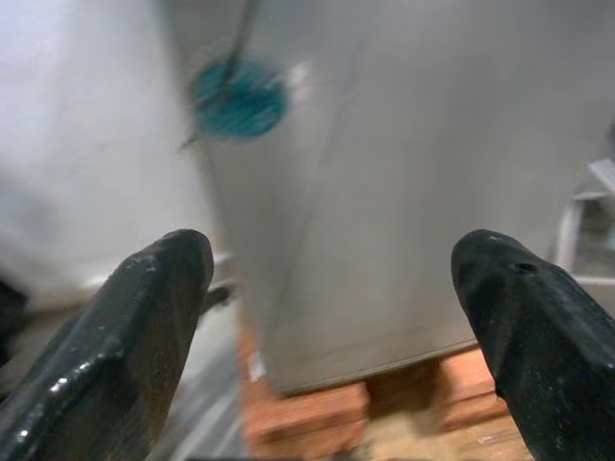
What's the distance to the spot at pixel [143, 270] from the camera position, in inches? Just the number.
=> 3
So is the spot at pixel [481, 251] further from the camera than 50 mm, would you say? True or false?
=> True
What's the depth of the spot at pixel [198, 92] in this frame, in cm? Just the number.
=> 29
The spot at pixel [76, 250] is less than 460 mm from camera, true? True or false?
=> False
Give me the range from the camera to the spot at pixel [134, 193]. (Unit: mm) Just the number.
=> 900
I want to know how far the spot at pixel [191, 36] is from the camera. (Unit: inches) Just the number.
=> 10
